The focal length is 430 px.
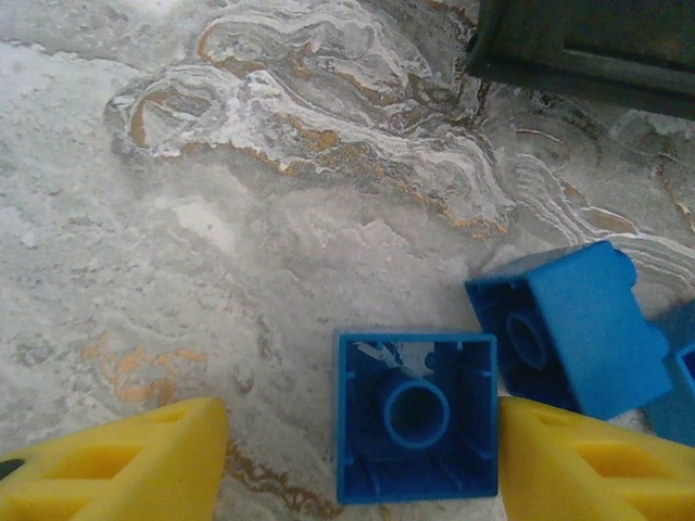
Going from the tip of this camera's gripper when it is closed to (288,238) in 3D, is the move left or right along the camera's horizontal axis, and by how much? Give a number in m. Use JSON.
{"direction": "left", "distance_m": 0.017}

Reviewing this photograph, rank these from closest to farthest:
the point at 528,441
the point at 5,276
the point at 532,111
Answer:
1. the point at 528,441
2. the point at 5,276
3. the point at 532,111

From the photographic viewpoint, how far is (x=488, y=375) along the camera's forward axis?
0.283 feet

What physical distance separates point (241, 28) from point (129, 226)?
58 mm

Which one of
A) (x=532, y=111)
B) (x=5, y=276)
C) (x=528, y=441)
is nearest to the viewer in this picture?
(x=528, y=441)

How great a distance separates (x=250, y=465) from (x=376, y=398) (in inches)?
1.34

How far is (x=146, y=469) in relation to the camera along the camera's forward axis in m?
0.061

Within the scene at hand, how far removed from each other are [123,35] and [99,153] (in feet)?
0.101

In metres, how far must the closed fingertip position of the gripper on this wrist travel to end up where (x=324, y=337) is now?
0.022

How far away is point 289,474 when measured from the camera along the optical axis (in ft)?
0.328

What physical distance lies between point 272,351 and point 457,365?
44 millimetres

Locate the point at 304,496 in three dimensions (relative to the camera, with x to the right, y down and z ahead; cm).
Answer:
(-1.1, 5.6, 10.0)

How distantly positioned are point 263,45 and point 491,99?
0.205ft

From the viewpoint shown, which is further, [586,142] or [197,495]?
[586,142]

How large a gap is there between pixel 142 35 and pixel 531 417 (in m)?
0.124

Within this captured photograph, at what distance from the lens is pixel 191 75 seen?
106 mm

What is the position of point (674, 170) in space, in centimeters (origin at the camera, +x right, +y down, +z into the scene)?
(9.2, -2.6, 12.1)

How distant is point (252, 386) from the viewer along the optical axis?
3.97 inches

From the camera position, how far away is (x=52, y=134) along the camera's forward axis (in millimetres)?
101

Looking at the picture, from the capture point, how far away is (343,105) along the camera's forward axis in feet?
0.362

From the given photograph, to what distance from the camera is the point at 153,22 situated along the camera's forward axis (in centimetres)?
10.6

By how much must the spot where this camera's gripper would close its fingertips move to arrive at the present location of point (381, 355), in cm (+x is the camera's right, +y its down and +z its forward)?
(0.5, -1.3, 0.7)

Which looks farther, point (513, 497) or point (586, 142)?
point (586, 142)

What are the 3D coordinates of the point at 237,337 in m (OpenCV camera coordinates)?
(-0.028, 0.018, 0.102)

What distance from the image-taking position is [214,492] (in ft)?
0.285

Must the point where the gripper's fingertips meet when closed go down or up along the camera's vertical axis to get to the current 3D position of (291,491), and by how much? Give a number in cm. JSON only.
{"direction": "down", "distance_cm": 1.9}
